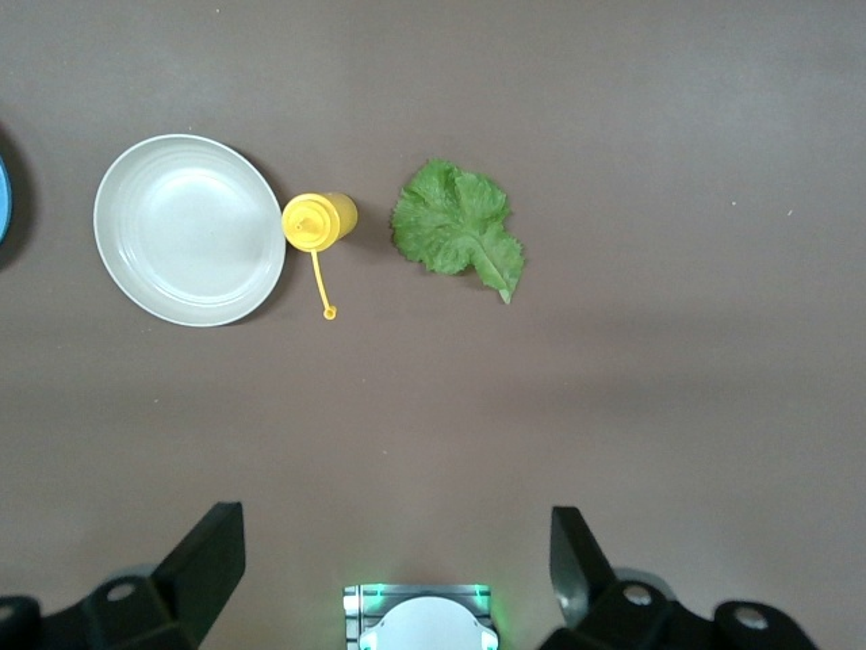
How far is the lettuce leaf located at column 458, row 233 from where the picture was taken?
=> ~21.9 in.
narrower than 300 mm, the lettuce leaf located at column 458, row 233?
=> Yes.
